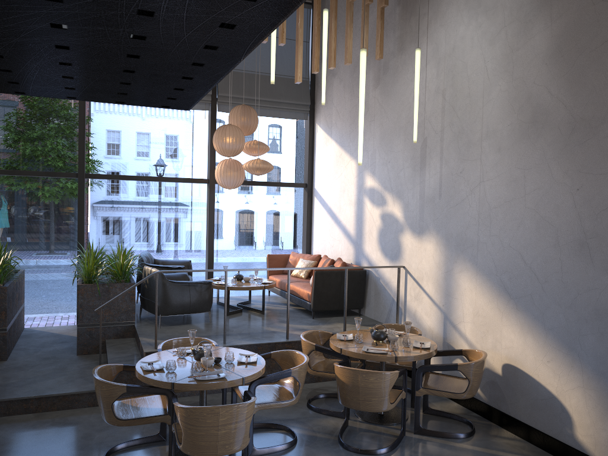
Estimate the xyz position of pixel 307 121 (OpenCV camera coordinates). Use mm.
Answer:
(60, -1972, 9740)

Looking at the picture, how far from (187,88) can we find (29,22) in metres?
0.33

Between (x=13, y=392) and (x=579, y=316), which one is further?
(x=13, y=392)

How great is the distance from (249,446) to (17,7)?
439 cm

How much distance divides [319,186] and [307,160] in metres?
0.61

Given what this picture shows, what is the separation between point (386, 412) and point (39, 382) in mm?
3689

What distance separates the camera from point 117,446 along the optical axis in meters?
4.49

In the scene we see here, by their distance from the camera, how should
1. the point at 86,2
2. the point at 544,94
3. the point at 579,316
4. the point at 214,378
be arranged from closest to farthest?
the point at 86,2 → the point at 214,378 → the point at 579,316 → the point at 544,94

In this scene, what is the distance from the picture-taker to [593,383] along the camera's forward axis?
4.27 m

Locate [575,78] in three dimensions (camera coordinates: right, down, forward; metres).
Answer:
(2.30, -1.27, 4.46)

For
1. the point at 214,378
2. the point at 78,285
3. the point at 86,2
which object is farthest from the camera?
the point at 78,285

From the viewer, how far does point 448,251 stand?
601cm

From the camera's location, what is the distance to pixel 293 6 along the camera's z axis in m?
0.53

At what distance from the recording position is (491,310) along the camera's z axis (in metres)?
5.36

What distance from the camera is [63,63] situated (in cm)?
102

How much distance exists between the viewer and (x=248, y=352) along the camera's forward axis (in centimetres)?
488

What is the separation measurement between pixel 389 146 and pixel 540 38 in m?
2.68

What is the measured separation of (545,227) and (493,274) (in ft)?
2.63

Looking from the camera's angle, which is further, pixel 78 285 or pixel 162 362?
pixel 78 285

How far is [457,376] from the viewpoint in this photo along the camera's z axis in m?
5.36

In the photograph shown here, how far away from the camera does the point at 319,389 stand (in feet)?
20.2

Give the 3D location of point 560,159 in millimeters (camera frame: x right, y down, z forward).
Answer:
(2236, -598, 4595)

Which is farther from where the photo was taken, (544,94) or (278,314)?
(278,314)
